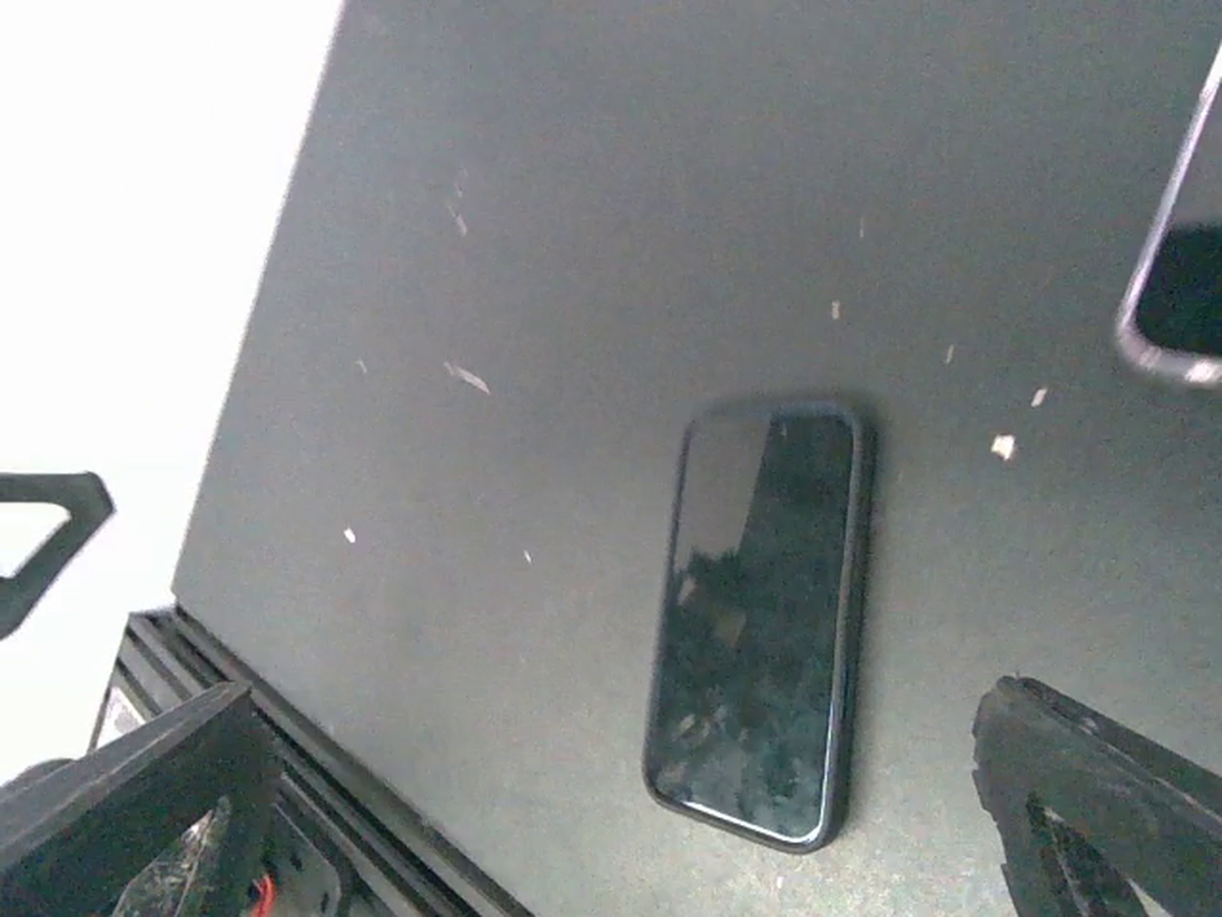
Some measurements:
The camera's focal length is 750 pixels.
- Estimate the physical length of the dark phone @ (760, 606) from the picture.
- around 0.156 metres
